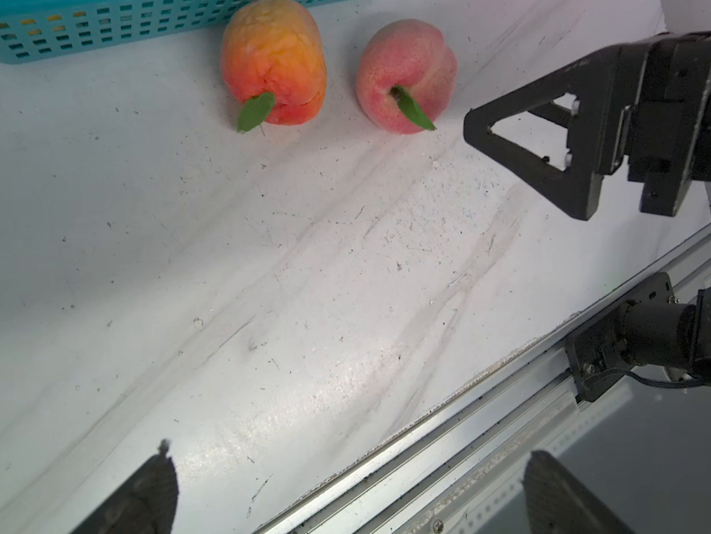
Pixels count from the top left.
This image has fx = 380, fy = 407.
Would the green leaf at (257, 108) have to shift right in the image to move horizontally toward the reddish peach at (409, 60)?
yes
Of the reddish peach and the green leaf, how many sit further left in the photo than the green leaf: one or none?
none
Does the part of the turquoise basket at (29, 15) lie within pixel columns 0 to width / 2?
yes
